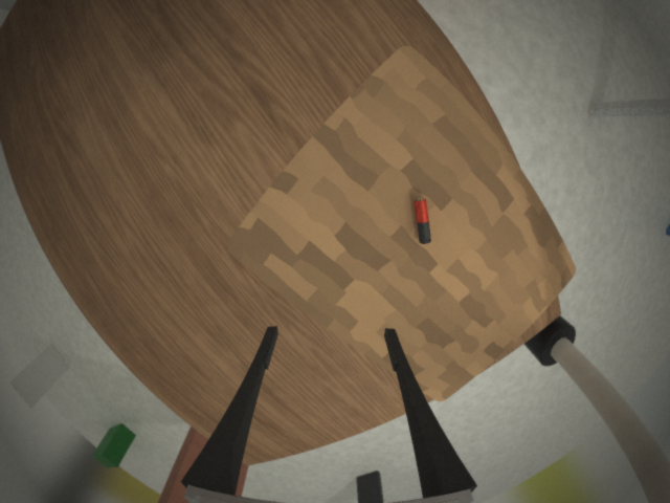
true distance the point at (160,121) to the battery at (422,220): 33.6 cm.
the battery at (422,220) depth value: 29.4 cm.
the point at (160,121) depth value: 26.6 cm.
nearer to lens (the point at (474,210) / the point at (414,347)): The point at (474,210).
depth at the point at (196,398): 40.6 cm.
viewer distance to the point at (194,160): 28.4 cm.
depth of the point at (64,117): 24.9 cm.
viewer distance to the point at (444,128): 27.4 cm.
